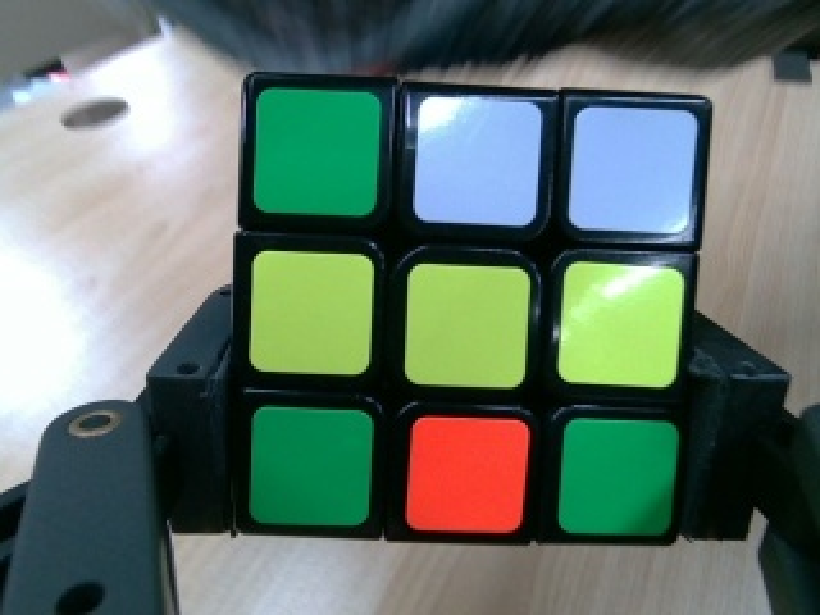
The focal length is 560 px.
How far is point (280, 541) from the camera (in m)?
0.170
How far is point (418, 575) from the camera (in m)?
0.160
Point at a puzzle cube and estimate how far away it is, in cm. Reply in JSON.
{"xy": [470, 308], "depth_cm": 7.6}
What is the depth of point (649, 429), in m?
0.076
